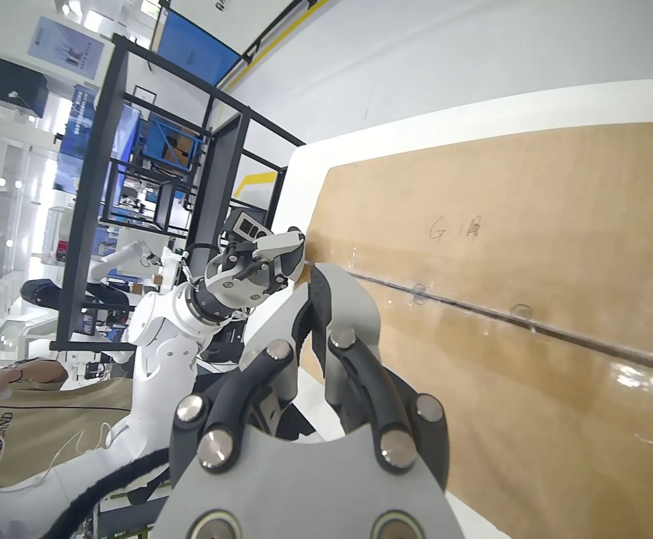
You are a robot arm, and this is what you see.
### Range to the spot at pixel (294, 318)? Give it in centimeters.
The camera sees the spot at pixel (294, 318) at a depth of 9.9 cm.

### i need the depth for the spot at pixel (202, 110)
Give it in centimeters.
The spot at pixel (202, 110) is at a depth of 340.7 cm.

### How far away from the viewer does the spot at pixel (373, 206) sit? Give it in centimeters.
The spot at pixel (373, 206) appears at a camera distance of 23.9 cm.

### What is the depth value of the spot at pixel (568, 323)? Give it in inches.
The spot at pixel (568, 323) appears at a camera distance of 4.9 in.

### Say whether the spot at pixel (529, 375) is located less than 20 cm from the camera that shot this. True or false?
true

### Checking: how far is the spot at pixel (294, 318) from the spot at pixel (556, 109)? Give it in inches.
From the spot at pixel (294, 318) to the spot at pixel (556, 109) it is 15.4 in.

